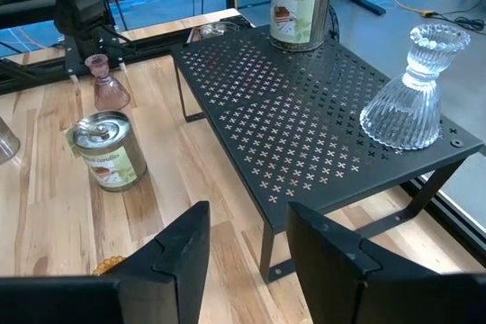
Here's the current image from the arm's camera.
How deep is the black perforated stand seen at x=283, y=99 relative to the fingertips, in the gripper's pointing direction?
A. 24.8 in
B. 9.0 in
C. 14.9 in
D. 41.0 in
B
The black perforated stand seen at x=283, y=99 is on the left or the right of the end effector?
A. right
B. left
A
